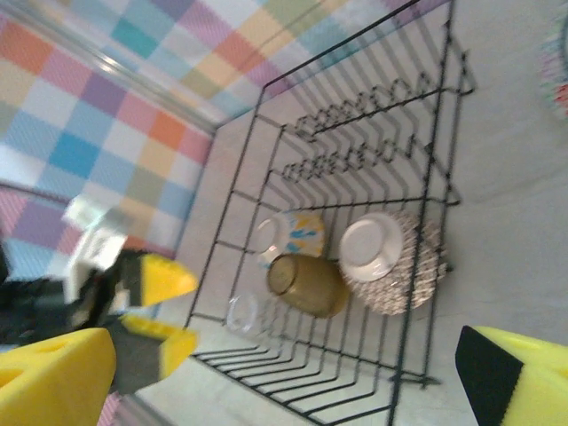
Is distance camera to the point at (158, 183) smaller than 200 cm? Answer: Yes.
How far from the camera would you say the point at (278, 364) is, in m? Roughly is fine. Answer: 0.49 m.
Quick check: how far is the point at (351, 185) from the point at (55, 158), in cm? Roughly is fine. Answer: 67 cm.
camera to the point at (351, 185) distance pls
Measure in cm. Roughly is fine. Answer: 51 cm.
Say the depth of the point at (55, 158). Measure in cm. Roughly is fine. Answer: 78 cm.
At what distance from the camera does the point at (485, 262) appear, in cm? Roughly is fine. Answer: 34 cm.
